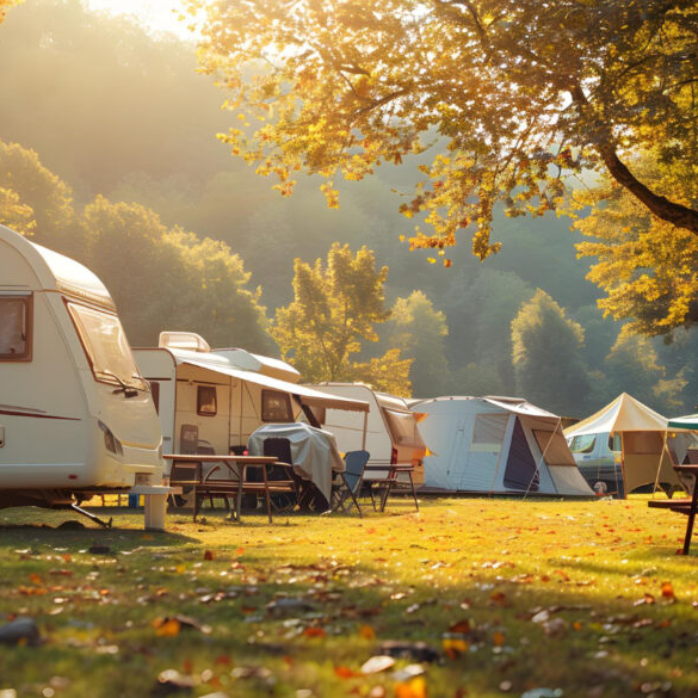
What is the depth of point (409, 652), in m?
4.10
